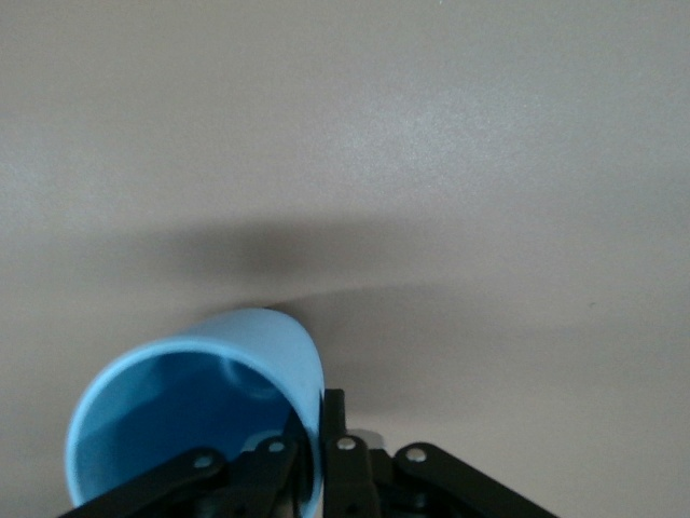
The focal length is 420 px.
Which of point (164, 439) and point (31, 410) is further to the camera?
point (31, 410)

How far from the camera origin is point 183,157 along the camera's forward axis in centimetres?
20.7

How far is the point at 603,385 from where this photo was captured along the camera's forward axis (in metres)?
0.22

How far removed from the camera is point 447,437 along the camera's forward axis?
22.5cm

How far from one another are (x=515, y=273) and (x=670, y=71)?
115 mm

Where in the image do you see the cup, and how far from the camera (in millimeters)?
[204, 410], 190 millimeters

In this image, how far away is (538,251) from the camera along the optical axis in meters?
0.21

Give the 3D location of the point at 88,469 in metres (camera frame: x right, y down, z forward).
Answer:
(-0.084, 0.068, 0.134)

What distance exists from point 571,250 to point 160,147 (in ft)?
0.69

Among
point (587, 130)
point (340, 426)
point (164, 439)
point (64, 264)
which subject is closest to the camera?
point (340, 426)

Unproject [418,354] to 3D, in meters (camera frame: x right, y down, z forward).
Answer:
(0.037, 0.049, 0.218)

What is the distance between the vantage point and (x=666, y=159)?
0.646 ft

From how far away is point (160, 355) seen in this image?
169 millimetres

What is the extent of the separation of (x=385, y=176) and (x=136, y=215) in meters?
0.13

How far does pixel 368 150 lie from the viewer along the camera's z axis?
20.3 cm

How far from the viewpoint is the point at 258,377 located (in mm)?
218

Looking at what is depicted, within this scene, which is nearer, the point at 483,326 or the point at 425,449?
the point at 425,449

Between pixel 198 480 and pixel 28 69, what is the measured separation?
21.5 cm
